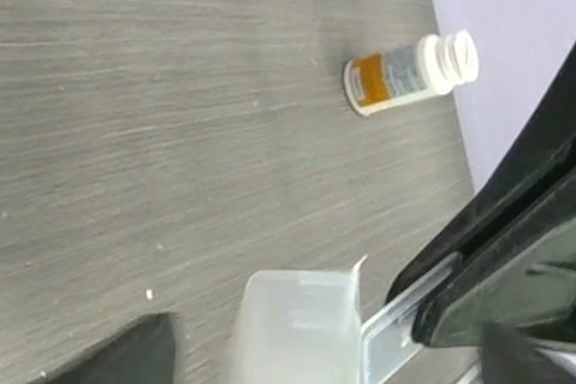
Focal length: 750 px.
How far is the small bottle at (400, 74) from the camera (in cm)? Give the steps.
Actual size: about 11.2 cm
Edges: (347, 88), (477, 55)
Size in the image = sqrt((477 - 347)^2 + (88 - 55)^2) = 134 px
Distance = focal length * actual size / size in the image = 750 * 11.2 / 134 = 62.7 cm
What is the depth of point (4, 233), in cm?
34.9
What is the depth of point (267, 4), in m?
0.562
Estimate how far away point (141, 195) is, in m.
0.426
